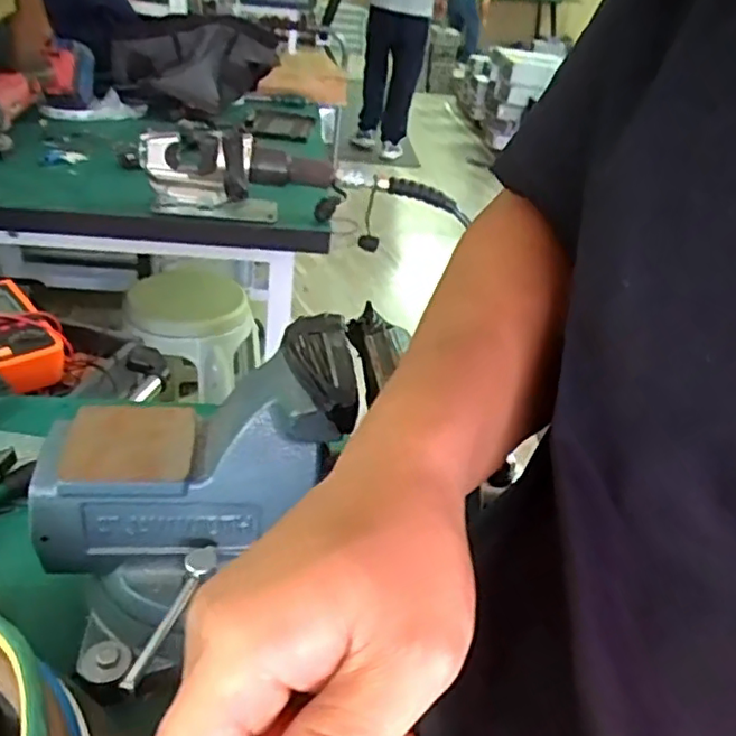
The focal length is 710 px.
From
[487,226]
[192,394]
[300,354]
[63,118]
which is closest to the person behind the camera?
[487,226]

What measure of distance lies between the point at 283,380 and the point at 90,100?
140.0 cm

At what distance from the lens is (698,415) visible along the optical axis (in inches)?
7.79

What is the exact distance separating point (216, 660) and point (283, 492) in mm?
259

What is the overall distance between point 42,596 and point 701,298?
46.3cm

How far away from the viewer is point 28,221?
108.2cm

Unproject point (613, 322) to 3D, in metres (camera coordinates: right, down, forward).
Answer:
(0.080, -0.015, 0.233)

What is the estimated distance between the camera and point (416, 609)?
184 mm

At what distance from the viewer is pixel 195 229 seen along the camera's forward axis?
1.11 meters

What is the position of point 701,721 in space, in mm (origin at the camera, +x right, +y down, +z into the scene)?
(89, 94, 190)

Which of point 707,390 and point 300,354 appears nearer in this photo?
point 707,390

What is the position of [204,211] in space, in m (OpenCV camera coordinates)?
(-0.262, -0.250, 1.127)

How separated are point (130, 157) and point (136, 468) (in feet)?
3.21

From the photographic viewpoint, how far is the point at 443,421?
236 millimetres

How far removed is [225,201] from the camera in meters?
1.13

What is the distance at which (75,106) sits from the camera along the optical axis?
1522 mm

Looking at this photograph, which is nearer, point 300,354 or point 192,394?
point 300,354

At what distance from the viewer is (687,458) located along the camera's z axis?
0.20 meters

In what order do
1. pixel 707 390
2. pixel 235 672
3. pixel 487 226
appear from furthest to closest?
1. pixel 487 226
2. pixel 707 390
3. pixel 235 672

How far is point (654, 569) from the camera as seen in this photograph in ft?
0.72

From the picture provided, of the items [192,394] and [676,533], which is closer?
[676,533]

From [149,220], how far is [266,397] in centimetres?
75.5

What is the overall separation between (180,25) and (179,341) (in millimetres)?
693
